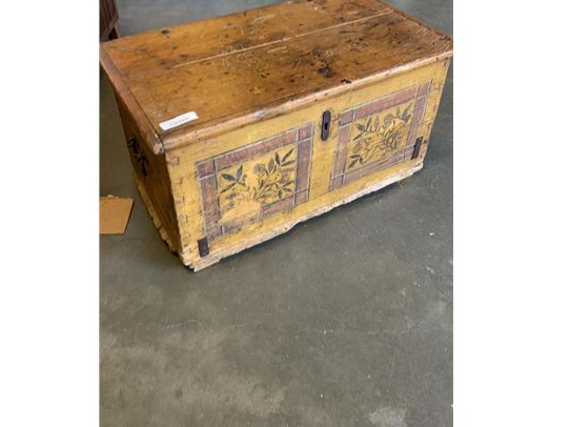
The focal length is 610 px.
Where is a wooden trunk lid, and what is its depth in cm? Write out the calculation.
Location: (262, 61)
Edges: (117, 93), (445, 36)
Apparent span = sqrt((445 - 117)**2 + (93 - 36)**2) = 333 px
Actual span ~ 98.3 cm
Depth = focal length * actual span / apparent span = 610 * 98.3 / 333 = 180.1 cm
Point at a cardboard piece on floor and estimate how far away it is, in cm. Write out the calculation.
Location: (114, 215)
Edges: (106, 234), (119, 198)
Apparent span = sqrt((119 - 106)**2 + (234 - 198)**2) = 38 px
Actual span ~ 12.7 cm
Depth = focal length * actual span / apparent span = 610 * 12.7 / 38 = 203.9 cm
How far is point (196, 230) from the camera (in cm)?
176.8
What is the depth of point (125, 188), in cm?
215.3
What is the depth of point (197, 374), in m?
1.657
